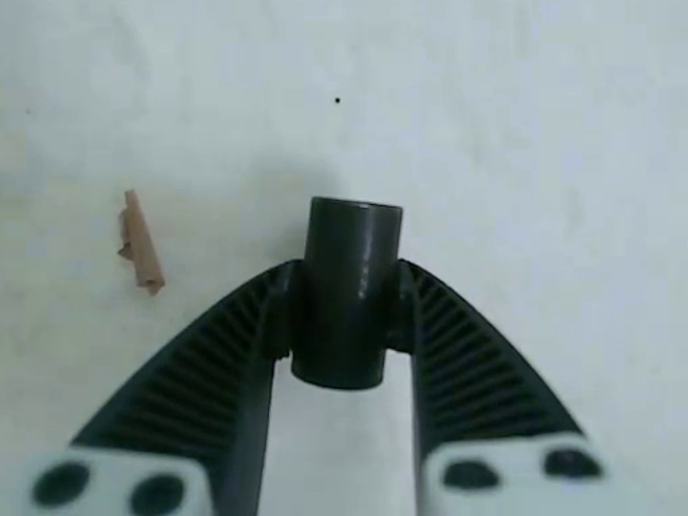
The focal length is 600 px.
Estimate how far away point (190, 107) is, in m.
0.128
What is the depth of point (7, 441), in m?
0.134
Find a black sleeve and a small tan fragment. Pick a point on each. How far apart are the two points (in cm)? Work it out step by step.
Black sleeve: at (347, 295), depth ≈ 11.5 cm
Small tan fragment: at (139, 241), depth ≈ 13.0 cm
Gap across the image ≈ 4.6 cm
Depth gap = 13.0 - 11.5 = 1.5 cm
Distance = √(gap across the image² + depth gap²) = √(4.6² + 1.5²) = 4.8 cm
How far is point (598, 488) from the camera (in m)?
0.072
